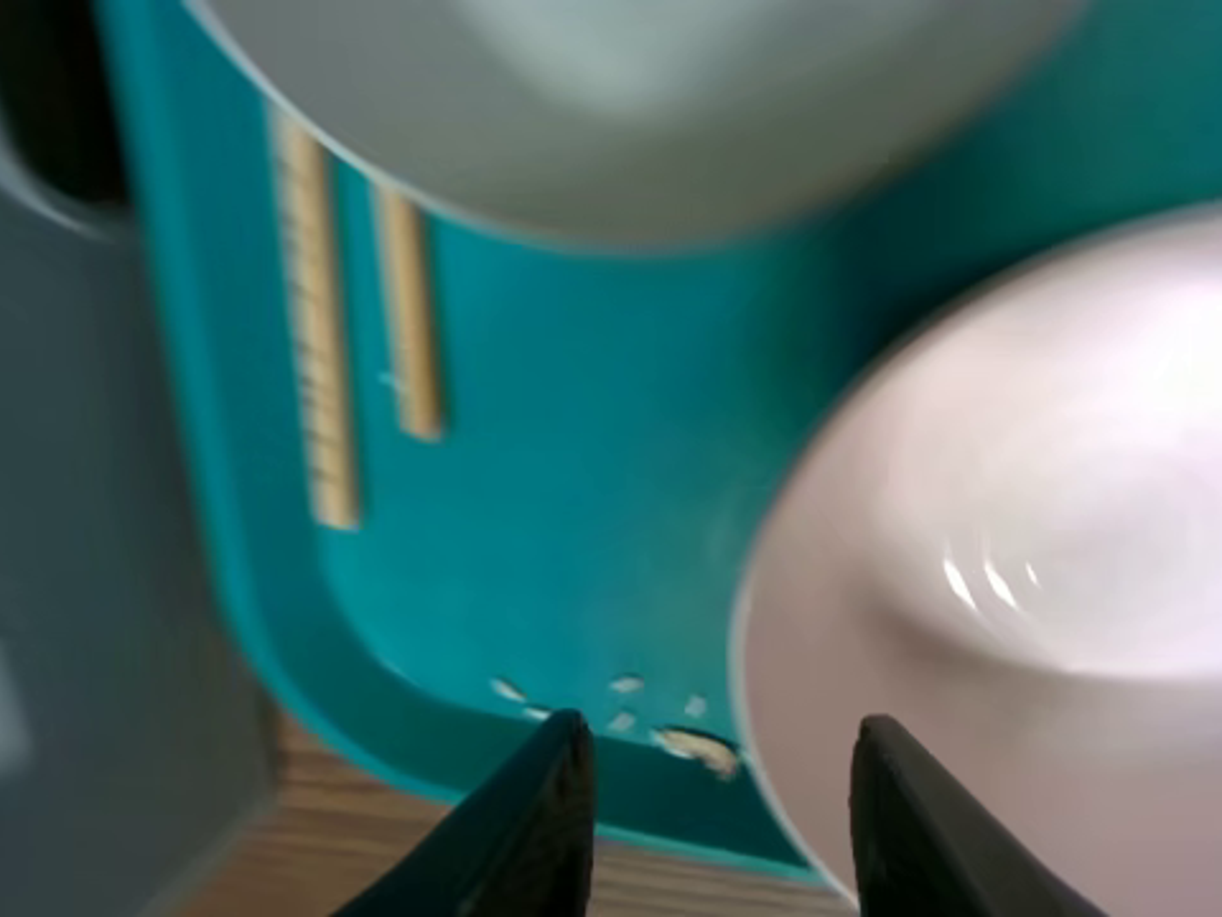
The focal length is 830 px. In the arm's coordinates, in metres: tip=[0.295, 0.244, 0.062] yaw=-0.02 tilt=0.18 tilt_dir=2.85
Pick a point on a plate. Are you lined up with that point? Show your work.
Plate: pixel (1210, 421)
Going straight down, the gripper lands at: (744, 652)
Offset right in the picture ≈ 0.069 m
Offset up in the picture ≈ 0.024 m
Picture right, in the arm's axes = (cos(yaw), sin(yaw)) = (cos(-0.02), sin(-0.02)) = (1.000, -0.020)
Picture up, in the arm's axes = (-sin(yaw), cos(yaw)) = (0.020, 1.000)
Move = offset right * picture right + offset up * picture up = 0.069 * (1.000, -0.020) + 0.024 * (0.020, 1.000) = (0.069, 0.023) m
New position = tip + move = (0.295, 0.244) + (0.069, 0.023) = (0.364, 0.267) m
Length of the move = sqrt(0.069^2 + 0.023^2) = 0.073 m
Lined up (within 0.02 m)? 0.073 >= 0.02, so no
